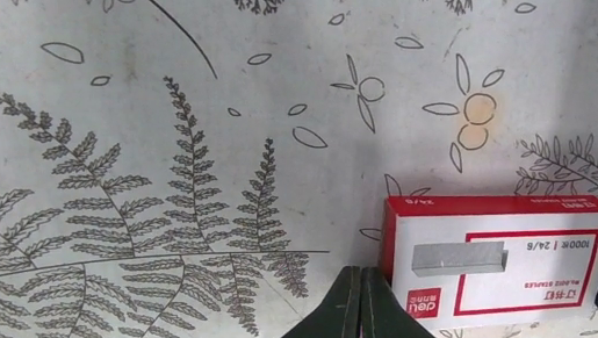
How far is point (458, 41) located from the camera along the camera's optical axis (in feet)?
0.424

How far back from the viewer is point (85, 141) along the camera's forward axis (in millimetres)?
131

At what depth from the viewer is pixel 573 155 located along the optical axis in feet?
0.466

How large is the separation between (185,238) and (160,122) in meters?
0.032

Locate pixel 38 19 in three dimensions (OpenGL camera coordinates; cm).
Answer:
(-5.7, 3.3, -12.2)

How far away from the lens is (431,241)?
131 mm

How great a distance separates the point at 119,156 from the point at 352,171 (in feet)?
0.196

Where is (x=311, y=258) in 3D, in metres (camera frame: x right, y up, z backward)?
(0.004, -0.026, -0.146)

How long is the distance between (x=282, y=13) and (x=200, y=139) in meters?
0.038

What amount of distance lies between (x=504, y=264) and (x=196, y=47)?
0.329 feet

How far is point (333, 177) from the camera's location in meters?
0.139

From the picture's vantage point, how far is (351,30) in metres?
0.127

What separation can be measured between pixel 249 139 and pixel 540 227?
0.084 metres

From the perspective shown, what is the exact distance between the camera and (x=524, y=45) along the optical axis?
13.1 cm

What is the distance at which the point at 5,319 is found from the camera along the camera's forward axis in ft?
0.473

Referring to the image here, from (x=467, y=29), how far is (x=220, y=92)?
0.215 feet

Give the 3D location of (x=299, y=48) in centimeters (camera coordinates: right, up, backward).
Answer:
(0.1, 3.0, -12.7)

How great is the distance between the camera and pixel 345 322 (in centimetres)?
9.5
